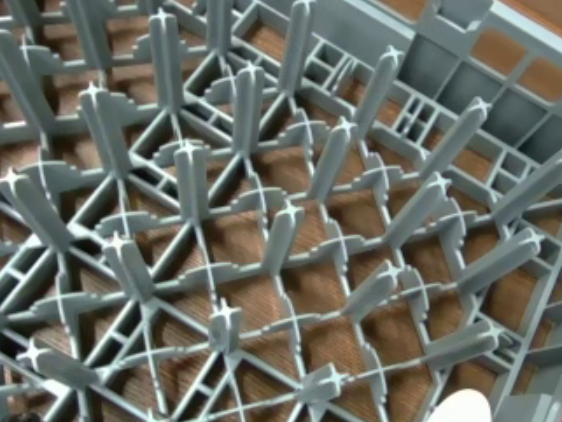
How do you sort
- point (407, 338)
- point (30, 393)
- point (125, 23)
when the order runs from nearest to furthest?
point (30, 393)
point (407, 338)
point (125, 23)

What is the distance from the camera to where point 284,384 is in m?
0.307

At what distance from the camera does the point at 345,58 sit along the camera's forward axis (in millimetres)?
385

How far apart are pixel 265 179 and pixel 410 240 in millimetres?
99

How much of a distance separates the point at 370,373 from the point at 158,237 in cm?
14.3

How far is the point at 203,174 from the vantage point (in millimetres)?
290

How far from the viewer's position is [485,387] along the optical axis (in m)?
0.322

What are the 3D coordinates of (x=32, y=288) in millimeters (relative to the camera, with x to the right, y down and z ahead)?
(-132, 42, 313)

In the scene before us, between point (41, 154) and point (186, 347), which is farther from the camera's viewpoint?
point (41, 154)

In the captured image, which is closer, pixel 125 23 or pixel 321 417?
pixel 321 417

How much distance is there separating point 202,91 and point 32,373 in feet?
0.642

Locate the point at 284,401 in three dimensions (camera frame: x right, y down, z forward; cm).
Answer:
(0.2, 10.3, 30.3)

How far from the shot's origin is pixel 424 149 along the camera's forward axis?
0.360m

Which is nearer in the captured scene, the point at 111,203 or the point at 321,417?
the point at 321,417

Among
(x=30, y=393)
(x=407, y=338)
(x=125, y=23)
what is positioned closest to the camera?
(x=30, y=393)

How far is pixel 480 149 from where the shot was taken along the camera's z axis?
1.242 feet

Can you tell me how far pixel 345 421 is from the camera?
296 millimetres

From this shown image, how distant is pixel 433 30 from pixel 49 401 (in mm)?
296

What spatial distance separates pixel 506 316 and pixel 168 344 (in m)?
0.204

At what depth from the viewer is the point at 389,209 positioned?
361mm

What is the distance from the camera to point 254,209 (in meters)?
0.344

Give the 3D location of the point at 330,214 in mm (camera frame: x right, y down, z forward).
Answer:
(31, 3, 356)

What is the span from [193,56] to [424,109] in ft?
0.515
